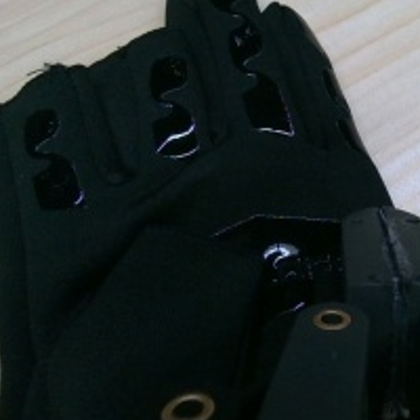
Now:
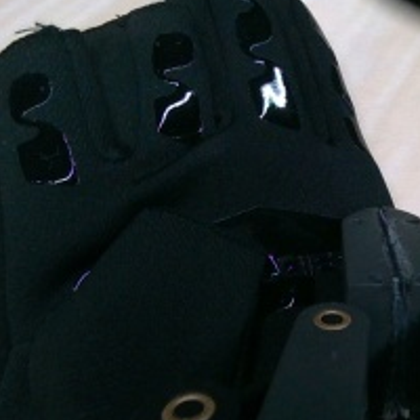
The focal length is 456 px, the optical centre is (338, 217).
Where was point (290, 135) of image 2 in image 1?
moved
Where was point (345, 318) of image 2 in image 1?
on the gripper
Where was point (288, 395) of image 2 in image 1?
on the gripper
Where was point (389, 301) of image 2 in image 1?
on the gripper
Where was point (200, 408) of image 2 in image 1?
on the gripper
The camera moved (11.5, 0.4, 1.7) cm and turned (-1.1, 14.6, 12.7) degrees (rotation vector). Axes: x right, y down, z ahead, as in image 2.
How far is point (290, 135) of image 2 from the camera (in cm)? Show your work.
Match in image 1: it moved, so can't triangulate
Depth by eye: about 11.0 cm
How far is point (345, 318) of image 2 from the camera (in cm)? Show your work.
Match in image 1: it moves with the camera, so can't triangulate
Depth by eye: about 6.9 cm
